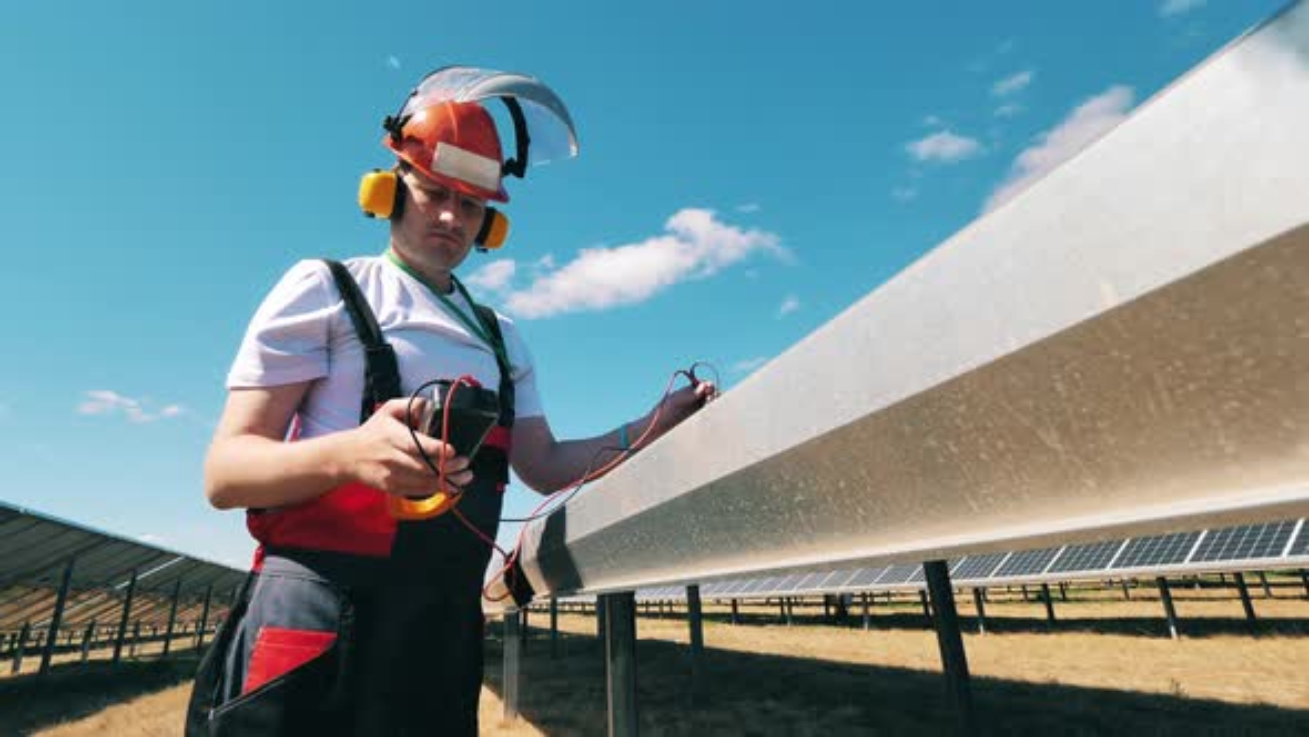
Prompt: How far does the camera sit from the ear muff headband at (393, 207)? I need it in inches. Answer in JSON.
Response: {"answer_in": 51.1}

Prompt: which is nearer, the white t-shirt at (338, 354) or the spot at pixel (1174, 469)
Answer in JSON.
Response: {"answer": "spot at pixel (1174, 469)"}

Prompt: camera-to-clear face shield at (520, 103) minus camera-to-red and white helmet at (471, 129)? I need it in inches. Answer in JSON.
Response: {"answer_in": 10.3}

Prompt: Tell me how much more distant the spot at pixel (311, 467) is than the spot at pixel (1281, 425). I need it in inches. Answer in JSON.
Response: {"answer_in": 10.8}

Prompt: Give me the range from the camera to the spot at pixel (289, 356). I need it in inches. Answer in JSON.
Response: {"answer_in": 41.3}

